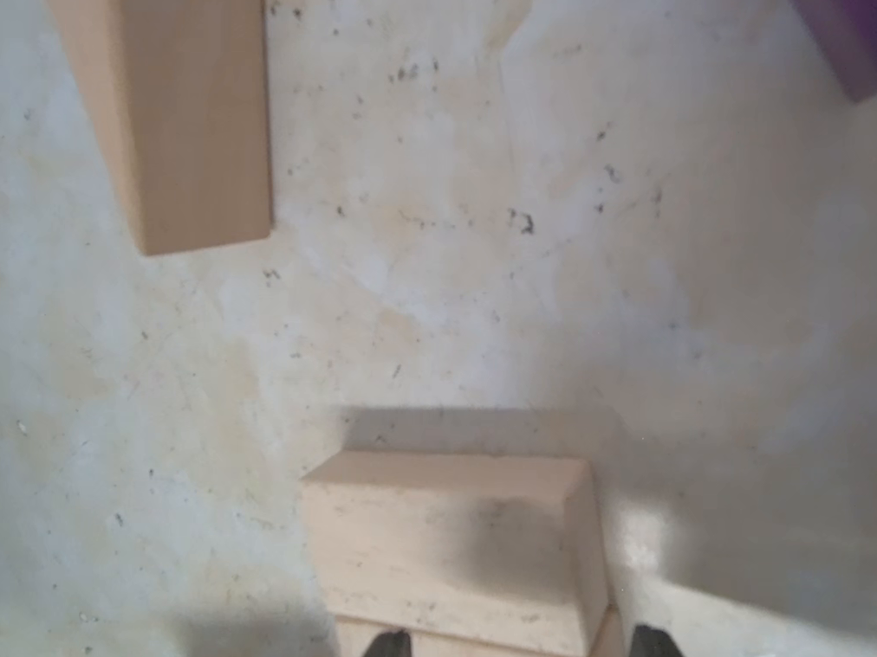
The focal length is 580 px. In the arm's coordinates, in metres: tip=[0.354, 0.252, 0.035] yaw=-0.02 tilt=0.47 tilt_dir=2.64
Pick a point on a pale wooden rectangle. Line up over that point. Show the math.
Pale wooden rectangle: pixel (458, 545)
Spot straight below the gripper: (544, 601)
Error right in the image ≈ -0.017 m
Error up in the image ≈ 0.006 m
Image right, in the arm's axes = (cos(yaw), sin(yaw)) = (cos(-0.02), sin(-0.02)) = (1.000, -0.020)
Image up, in the arm's axes = (-sin(yaw), cos(yaw)) = (0.020, 1.000)
Move = error right × image right + error up × image up = -0.017 × (1.000, -0.020) + 0.006 × (0.020, 1.000) = (-0.017, 0.006) m
Target = tip + move = (0.354, 0.252) + (-0.017, 0.006) = (0.337, 0.258) m
Distance to move = √((-0.017)² + 0.006²) = 0.018 m
Lined up before the move (within 0.02 m)? 0.018 < 0.02, so yes
